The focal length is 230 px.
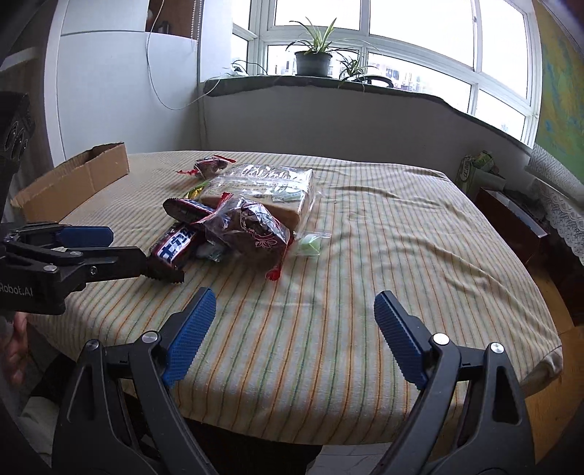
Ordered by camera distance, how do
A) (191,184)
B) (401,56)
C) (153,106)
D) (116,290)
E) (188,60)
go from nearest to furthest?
1. (116,290)
2. (191,184)
3. (153,106)
4. (188,60)
5. (401,56)

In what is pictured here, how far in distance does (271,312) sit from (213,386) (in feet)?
0.20

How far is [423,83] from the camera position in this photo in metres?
1.10

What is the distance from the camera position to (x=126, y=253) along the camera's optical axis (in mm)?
104

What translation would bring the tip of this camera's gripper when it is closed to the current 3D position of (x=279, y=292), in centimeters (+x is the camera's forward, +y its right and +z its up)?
(2.2, -1.1, -0.6)

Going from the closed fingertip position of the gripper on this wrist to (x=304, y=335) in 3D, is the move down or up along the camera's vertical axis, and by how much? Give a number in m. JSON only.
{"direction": "down", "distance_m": 0.026}

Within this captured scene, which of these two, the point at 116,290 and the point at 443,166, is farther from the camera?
the point at 443,166

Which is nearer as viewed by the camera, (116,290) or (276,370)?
(276,370)

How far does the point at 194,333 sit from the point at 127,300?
3.70 inches

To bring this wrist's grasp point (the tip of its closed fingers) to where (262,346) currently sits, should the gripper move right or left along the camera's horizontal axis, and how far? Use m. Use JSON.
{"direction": "left", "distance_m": 0.019}

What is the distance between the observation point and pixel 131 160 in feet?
1.33

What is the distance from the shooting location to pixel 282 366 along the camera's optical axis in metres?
0.11

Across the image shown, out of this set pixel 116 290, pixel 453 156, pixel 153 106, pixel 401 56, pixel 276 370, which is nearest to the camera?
pixel 276 370

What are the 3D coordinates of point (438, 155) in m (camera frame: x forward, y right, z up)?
(0.697, 0.557, 0.289)

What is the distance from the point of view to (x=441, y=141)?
66.5cm

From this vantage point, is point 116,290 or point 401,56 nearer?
point 116,290

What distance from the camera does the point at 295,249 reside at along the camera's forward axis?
187 mm

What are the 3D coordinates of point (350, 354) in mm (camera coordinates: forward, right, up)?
(114, 33, -72)

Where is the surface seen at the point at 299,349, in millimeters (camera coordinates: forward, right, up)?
(116, 4, -68)

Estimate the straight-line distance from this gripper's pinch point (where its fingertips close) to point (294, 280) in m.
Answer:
0.03

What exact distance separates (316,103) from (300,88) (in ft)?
0.26

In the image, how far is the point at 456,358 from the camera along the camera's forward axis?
5.2 centimetres

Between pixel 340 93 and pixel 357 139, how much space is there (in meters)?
0.18

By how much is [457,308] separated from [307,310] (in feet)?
0.40

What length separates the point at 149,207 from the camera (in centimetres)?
23.6

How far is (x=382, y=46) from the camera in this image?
1.01 metres
